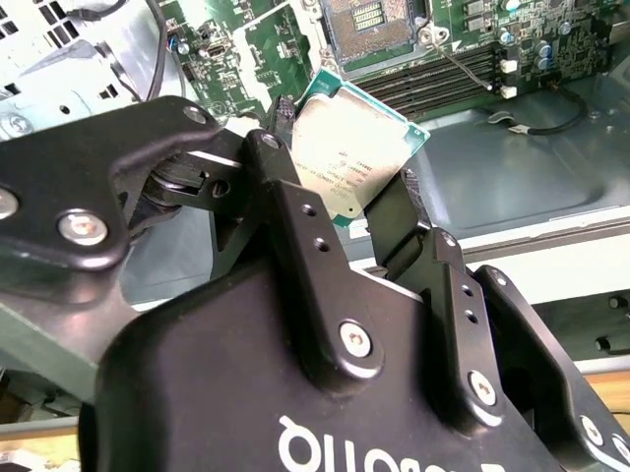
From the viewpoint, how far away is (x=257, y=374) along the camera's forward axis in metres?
0.062

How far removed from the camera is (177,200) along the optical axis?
0.377 ft

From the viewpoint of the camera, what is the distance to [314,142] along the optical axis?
149 mm

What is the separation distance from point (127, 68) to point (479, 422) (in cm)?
34.0

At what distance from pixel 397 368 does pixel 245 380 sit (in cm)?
3.2

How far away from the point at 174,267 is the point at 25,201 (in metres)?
0.227

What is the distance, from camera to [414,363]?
0.081 metres

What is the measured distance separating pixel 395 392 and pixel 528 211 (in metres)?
0.194

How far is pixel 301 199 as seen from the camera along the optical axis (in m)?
0.093

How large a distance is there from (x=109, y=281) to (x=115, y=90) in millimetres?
208

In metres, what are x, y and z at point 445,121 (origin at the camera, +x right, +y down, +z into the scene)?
(0.108, -0.092, 0.316)

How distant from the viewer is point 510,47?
0.271m

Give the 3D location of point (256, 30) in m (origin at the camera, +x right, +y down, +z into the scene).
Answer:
(-0.040, -0.146, 0.277)

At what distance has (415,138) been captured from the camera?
15.2 cm

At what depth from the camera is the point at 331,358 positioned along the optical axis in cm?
6.3

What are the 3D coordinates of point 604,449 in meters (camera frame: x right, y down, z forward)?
(0.060, 0.044, 0.079)

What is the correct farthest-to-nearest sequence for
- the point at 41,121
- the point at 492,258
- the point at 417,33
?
the point at 417,33 > the point at 41,121 > the point at 492,258

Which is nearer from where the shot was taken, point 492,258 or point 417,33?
point 492,258

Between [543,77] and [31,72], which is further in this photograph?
[543,77]

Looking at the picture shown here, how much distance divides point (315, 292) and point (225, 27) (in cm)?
26.6

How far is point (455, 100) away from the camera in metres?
0.307

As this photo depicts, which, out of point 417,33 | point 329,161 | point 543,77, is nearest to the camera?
point 329,161
